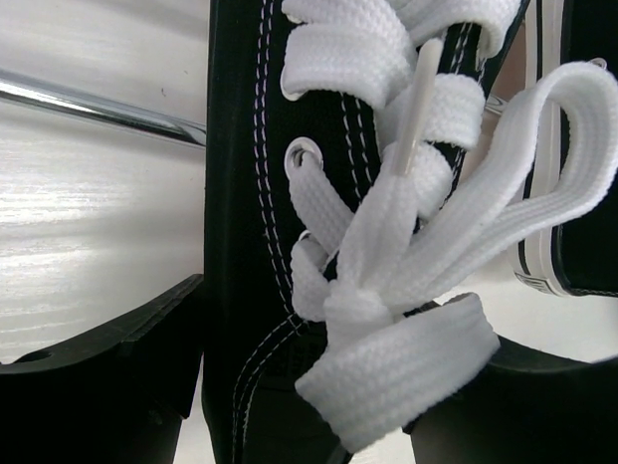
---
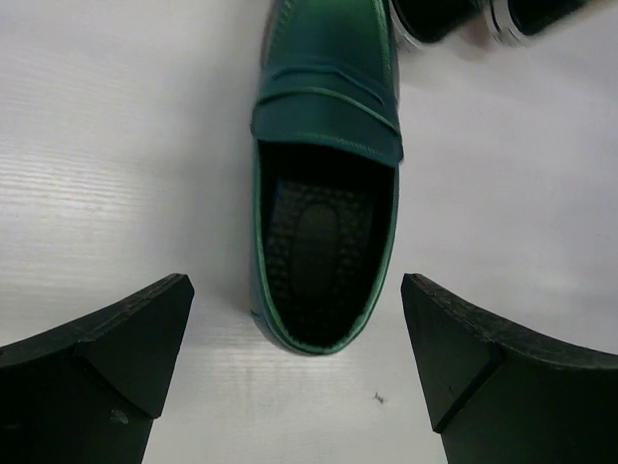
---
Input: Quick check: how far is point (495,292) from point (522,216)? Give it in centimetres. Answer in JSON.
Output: {"value_cm": 9.1}
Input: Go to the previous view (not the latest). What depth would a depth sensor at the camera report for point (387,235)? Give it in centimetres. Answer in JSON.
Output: {"value_cm": 6.7}
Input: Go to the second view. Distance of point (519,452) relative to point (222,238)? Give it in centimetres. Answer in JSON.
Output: {"value_cm": 23.3}
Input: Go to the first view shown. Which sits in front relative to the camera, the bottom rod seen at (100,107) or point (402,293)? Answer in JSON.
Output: {"value": "point (402,293)"}
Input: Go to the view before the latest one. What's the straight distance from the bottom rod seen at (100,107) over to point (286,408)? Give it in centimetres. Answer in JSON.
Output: {"value_cm": 14.2}
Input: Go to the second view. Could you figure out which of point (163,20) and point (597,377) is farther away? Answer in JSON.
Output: {"value": "point (163,20)"}
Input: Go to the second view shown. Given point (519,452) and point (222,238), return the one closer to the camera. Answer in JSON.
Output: {"value": "point (519,452)"}
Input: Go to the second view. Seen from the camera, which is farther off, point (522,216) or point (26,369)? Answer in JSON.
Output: {"value": "point (522,216)"}
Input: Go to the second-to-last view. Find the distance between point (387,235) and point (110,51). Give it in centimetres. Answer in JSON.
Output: {"value_cm": 15.7}
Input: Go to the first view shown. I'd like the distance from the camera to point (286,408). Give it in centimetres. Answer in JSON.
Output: {"value_cm": 9.7}
